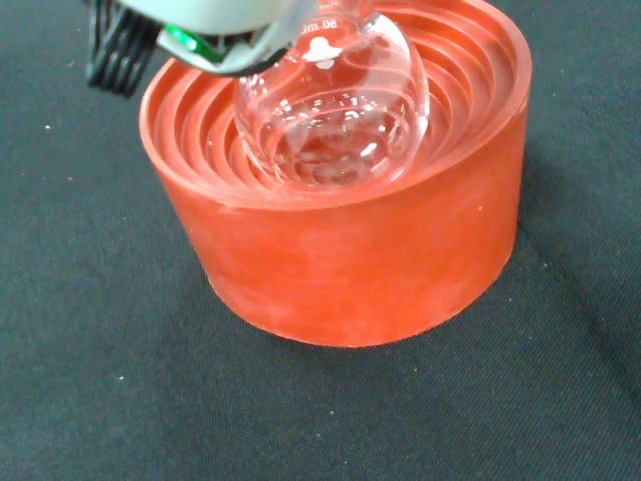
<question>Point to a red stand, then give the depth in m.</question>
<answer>(350, 250), 0.128 meters</answer>
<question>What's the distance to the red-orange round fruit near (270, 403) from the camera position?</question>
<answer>I don't see any red-orange round fruit in this image.</answer>
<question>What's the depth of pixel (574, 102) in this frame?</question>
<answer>Pixel (574, 102) sits about 0.207 meters away.</answer>
